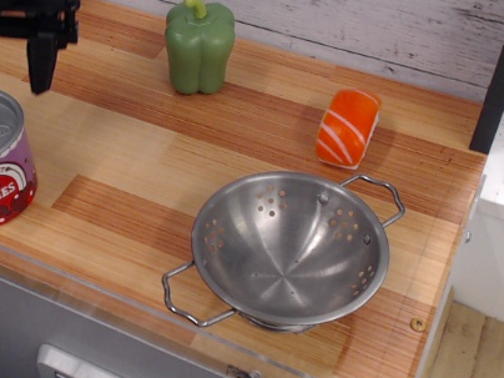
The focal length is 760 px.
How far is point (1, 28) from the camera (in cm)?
44.0
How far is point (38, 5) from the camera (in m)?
0.426
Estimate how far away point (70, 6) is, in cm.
42.8
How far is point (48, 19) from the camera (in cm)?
43.6
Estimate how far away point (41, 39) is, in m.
0.434
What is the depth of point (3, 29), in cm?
44.1
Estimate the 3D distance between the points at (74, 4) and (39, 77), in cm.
5.4
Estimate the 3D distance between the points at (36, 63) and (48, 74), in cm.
1.1
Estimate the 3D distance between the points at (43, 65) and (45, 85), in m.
0.017
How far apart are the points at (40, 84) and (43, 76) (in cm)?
0.7
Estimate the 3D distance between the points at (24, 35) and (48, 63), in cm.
2.1
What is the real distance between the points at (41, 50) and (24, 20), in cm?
2.1
